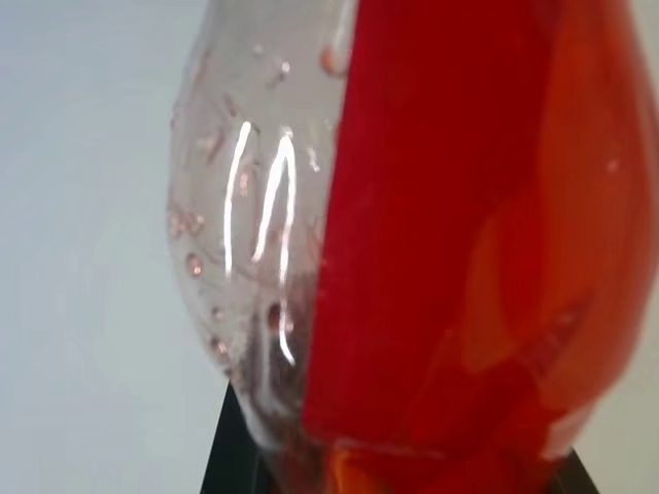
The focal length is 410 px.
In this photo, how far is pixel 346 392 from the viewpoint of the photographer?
0.08 meters

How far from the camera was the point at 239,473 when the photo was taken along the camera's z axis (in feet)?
0.21

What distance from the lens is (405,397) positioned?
3.17 inches

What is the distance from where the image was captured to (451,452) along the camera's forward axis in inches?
2.79

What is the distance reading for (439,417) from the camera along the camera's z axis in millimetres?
75

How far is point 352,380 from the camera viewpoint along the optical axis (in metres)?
0.09

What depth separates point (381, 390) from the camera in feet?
0.27

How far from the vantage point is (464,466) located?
6.9 centimetres

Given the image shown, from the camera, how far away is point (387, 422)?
0.07 meters
